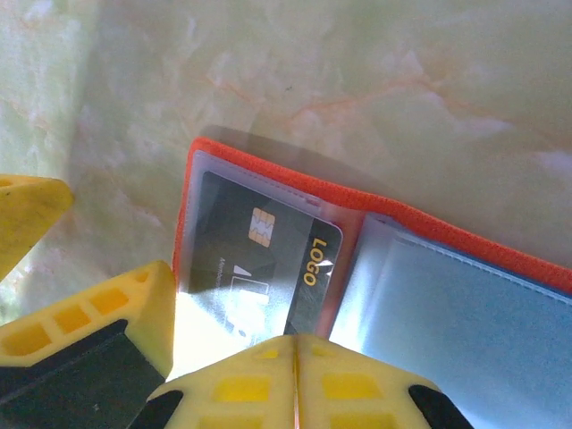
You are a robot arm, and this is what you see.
### What is the current distance between the fingertips and the black credit card? Answer in centimeters. Roughly is fine. Just the number.
4

